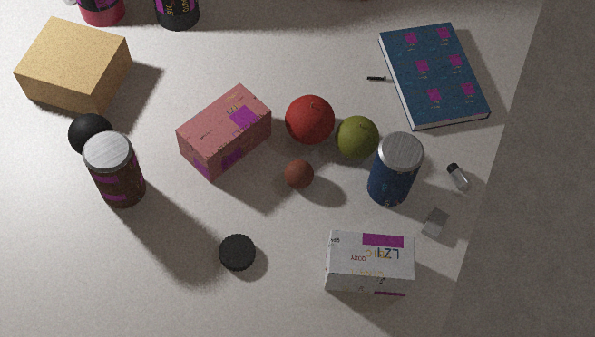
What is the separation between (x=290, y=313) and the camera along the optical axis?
87.7cm

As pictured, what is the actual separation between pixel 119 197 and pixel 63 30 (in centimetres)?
30.8

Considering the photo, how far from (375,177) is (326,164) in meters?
0.11

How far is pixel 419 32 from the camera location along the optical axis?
3.643ft

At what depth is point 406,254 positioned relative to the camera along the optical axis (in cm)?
85.0

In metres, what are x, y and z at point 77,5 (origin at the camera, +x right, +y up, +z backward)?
(-0.392, 0.291, -1.126)

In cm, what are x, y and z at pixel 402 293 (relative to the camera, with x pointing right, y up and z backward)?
(14.9, -17.7, -88.3)

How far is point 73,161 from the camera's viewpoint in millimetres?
976

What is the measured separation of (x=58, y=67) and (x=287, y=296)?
0.50 metres

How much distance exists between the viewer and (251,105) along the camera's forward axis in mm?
954

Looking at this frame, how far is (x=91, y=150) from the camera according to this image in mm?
848

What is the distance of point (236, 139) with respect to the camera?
93.1cm

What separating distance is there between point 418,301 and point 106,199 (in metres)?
0.48

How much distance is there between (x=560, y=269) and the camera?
6.300ft

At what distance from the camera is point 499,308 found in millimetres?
1852

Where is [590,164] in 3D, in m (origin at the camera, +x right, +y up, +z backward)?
(1.002, 0.014, -2.109)

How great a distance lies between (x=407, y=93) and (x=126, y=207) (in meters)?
0.49
